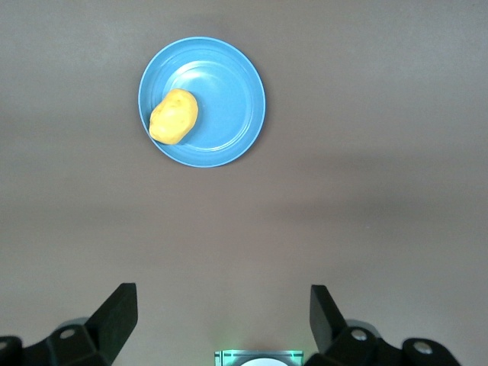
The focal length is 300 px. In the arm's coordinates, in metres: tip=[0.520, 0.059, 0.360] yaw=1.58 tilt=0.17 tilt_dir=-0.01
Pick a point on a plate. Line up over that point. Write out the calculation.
Plate: pixel (206, 66)
Spot straight below the gripper: (237, 160)
Offset right in the picture ≈ -0.048 m
Offset up in the picture ≈ 0.152 m
Picture right, in the arm's axes = (cos(yaw), sin(yaw)) = (cos(1.58), sin(1.58)) = (-0.009, 1.000)
Picture up, in the arm's axes = (-sin(yaw), cos(yaw)) = (-1.000, -0.009)
Move = offset right × picture right + offset up × picture up = -0.048 × (-0.009, 1.000) + 0.152 × (-1.000, -0.009) = (-0.152, -0.049) m
New position = tip + move = (0.520, 0.059) + (-0.152, -0.049) = (0.368, 0.010) m
Length of the move = √((-0.152)² + (-0.049)²) = 0.160 m
Lined up before moving (within 0.02 m)? 0.160 ≥ 0.02, so no
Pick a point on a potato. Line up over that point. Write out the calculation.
Potato: pixel (173, 117)
Spot straight below the gripper: (237, 160)
Offset right in the picture ≈ -0.095 m
Offset up in the picture ≈ 0.077 m
Picture right, in the arm's axes = (cos(yaw), sin(yaw)) = (cos(1.58), sin(1.58)) = (-0.009, 1.000)
Picture up, in the arm's axes = (-sin(yaw), cos(yaw)) = (-1.000, -0.009)
Move = offset right × picture right + offset up × picture up = -0.095 × (-0.009, 1.000) + 0.077 × (-1.000, -0.009) = (-0.076, -0.096) m
New position = tip + move = (0.520, 0.059) + (-0.076, -0.096) = (0.444, -0.037) m
Length of the move = √((-0.076)² + (-0.096)²) = 0.122 m
Lined up before moving (within 0.02 m)? 0.122 ≥ 0.02, so no
